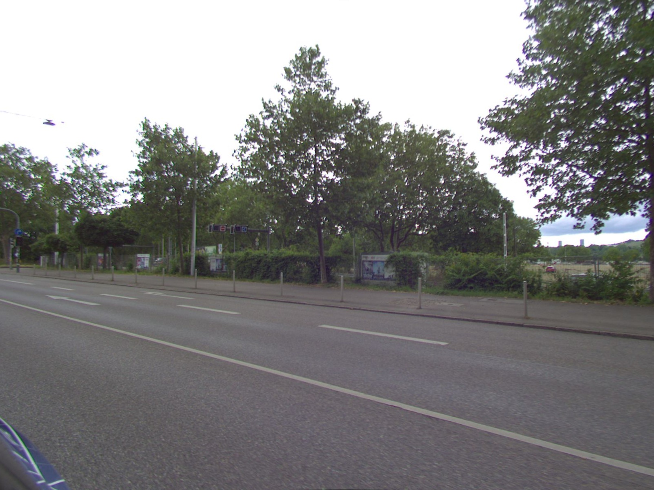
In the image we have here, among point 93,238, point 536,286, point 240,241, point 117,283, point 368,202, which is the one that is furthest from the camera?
point 240,241

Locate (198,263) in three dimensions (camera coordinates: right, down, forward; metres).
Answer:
(-8.65, 1.20, 28.08)

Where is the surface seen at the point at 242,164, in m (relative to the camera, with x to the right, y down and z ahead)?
(-4.16, -3.90, 20.41)

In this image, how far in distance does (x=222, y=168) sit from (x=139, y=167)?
5201 millimetres

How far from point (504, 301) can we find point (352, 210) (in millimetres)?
7967

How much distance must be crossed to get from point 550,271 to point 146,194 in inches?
1011

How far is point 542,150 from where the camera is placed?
14.5 metres

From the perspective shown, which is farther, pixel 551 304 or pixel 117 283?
pixel 117 283

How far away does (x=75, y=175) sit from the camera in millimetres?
39079

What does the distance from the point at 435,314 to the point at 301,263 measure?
11.8 metres

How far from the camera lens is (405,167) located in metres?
38.3

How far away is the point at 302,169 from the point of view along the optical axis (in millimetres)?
18725

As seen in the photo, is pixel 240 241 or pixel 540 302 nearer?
pixel 540 302

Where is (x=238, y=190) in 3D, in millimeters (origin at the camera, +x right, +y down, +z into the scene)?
(-14050, -8420, 65480)

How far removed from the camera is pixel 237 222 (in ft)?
190

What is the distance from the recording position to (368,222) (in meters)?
19.3

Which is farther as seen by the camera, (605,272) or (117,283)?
(117,283)

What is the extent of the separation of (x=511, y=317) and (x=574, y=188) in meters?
5.77

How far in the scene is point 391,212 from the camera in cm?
3474

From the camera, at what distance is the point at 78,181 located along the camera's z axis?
3933 centimetres

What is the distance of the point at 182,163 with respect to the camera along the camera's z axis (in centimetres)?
2498

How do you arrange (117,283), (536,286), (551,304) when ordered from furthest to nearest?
(117,283), (536,286), (551,304)

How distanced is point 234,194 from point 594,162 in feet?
170
